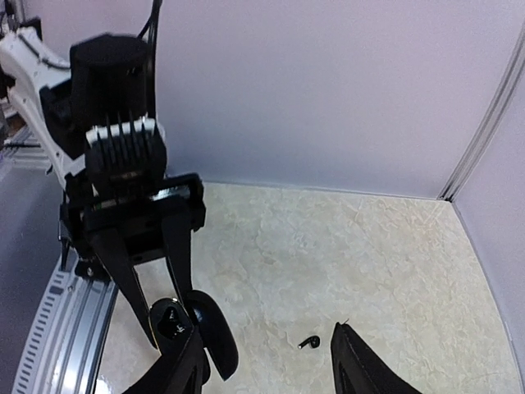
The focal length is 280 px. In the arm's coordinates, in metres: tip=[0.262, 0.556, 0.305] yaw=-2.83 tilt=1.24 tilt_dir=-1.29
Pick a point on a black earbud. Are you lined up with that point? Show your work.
Black earbud: at (314, 341)
Spot straight below the gripper: below the image
Error right in the image ≈ 0.097 m
Error up in the image ≈ 0.084 m
Image right, in the arm's axes = (cos(yaw), sin(yaw)) = (cos(-2.83), sin(-2.83)) = (-0.952, -0.307)
Image up, in the arm's axes = (-sin(yaw), cos(yaw)) = (0.307, -0.952)
Move = error right × image right + error up × image up = 0.097 × (-0.952, -0.307) + 0.084 × (0.307, -0.952) = (-0.067, -0.110) m
Target = tip + move = (0.262, 0.556) + (-0.067, -0.110) = (0.195, 0.446) m
Distance to move = √((-0.067)² + (-0.110)²) = 0.129 m
Lined up (within 0.02 m)? 0.129 ≥ 0.02, so no
